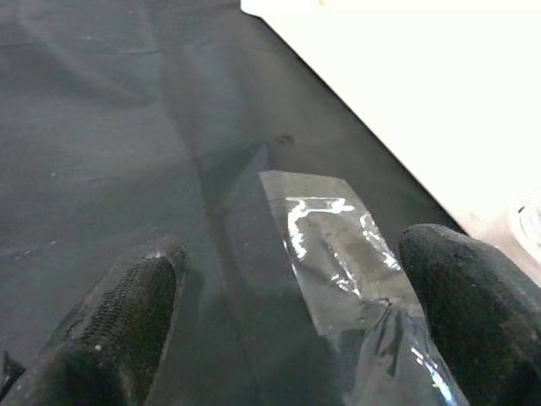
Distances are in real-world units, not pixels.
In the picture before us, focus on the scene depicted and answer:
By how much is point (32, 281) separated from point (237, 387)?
95 mm

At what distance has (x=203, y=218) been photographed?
0.182m

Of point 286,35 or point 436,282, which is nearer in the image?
point 436,282

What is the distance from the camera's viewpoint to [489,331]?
2.51 inches

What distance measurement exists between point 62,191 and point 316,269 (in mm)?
137

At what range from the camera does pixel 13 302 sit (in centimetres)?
13.5

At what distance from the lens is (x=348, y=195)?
0.698 ft

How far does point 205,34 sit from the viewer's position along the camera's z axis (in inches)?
14.40

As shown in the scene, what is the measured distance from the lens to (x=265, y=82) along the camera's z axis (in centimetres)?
30.8

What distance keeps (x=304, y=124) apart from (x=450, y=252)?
7.94 inches

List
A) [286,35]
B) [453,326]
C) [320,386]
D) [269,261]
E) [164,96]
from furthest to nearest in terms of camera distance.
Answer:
1. [286,35]
2. [164,96]
3. [269,261]
4. [320,386]
5. [453,326]

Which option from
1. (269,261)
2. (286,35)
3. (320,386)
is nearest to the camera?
(320,386)

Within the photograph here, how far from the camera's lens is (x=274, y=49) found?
36.0 cm

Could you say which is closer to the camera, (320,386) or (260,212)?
(320,386)

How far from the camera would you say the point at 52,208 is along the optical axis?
0.556 ft

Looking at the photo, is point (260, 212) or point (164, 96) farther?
point (164, 96)

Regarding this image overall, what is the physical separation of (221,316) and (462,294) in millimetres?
98

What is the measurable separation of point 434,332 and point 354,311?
0.231 feet

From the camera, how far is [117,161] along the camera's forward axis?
0.204m

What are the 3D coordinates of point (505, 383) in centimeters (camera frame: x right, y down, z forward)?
(4.1, 3.3, 6.1)

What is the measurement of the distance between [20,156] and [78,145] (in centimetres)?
3.0

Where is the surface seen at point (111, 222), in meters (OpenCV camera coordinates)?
(-0.080, 0.011, 0.170)

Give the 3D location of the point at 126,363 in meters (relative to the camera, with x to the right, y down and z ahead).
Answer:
(-0.027, 0.030, 0.063)
